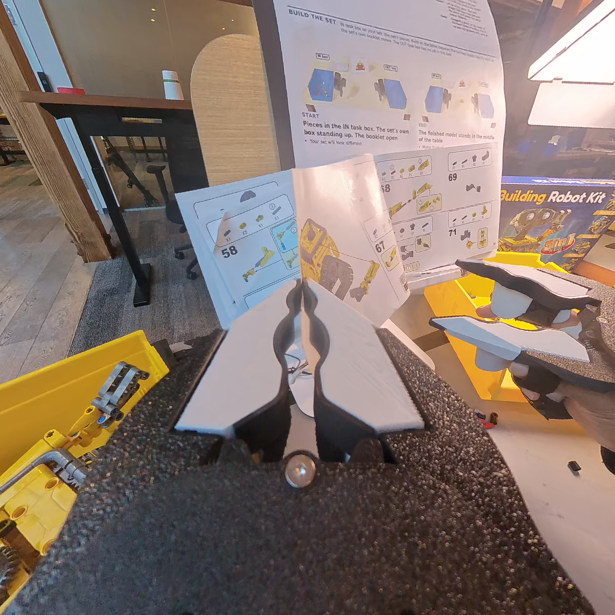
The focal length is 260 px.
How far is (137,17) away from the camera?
92.11 inches

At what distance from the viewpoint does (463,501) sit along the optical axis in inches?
1.89

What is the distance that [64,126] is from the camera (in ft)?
7.509

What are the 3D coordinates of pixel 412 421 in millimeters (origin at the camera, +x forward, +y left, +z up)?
(66, -27, -29)

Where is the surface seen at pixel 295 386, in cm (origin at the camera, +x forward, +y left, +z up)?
(36.2, 1.6, -11.0)

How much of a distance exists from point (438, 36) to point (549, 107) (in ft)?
1.173

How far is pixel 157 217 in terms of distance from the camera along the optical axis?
2883 mm

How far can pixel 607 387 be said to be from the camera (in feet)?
0.564

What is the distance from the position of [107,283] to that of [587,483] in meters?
2.299

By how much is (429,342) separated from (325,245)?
0.363 metres

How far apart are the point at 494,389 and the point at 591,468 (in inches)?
4.81

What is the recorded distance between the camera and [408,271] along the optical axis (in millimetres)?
292

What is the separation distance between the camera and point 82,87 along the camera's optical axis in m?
2.417

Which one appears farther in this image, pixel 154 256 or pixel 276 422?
pixel 154 256

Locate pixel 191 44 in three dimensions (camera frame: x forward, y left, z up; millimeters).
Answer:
(2564, 1151, 2611)

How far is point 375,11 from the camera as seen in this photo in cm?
23.8

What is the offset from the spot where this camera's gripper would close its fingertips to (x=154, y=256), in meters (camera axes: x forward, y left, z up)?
(1.996, 1.271, 0.408)

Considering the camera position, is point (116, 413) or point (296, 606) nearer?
point (296, 606)

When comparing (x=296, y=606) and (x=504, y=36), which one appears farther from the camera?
(x=504, y=36)

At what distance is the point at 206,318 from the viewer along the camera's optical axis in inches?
60.39

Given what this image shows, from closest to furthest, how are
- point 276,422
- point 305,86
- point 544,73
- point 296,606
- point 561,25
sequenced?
point 296,606, point 276,422, point 305,86, point 561,25, point 544,73

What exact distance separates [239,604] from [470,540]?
1.48 inches

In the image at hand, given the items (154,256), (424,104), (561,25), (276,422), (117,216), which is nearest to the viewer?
(276,422)

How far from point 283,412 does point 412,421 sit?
34mm

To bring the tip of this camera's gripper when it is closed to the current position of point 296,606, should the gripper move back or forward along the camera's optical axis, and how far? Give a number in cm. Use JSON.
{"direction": "back", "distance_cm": 11.6}

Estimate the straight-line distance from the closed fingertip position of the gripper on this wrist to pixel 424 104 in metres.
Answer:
0.261

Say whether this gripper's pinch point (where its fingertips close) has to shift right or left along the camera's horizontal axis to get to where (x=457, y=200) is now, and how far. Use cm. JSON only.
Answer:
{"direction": "right", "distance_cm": 17.5}
